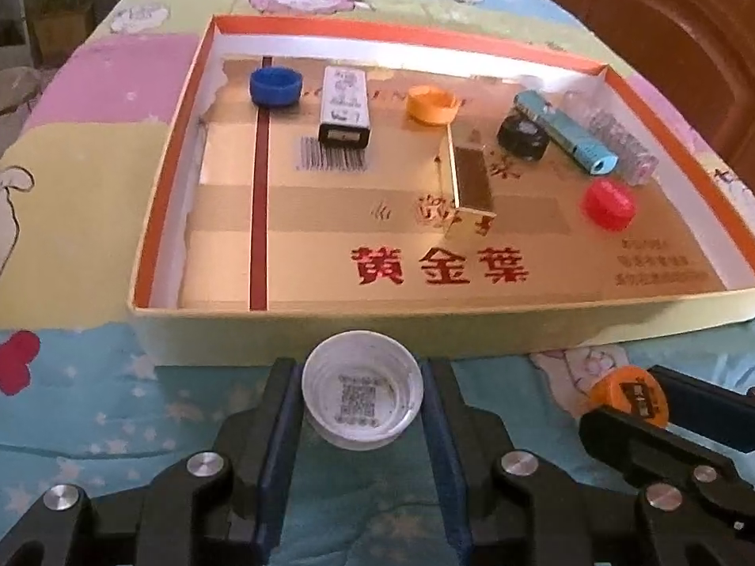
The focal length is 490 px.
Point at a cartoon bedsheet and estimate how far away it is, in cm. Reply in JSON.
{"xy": [28, 383], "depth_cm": 13.1}
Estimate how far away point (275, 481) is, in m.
0.08
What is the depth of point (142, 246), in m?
0.14
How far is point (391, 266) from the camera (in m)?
0.20
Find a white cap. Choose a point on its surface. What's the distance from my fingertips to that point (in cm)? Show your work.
Where the fingertips would meet: pixel (363, 373), depth ≈ 13.1 cm
White cap: pixel (362, 383), depth ≈ 12.2 cm
Ahead = object depth - fingertip depth = 12.2 - 13.1 = -0.9 cm
Right of the fingertips ≈ 0.0 cm
Down from the fingertips ≈ 0.1 cm
Distance = sqrt(ahead^2 + right^2 + down^2) = sqrt((-0.9)^2 + 0.0^2 + 0.1^2) = 0.9 cm
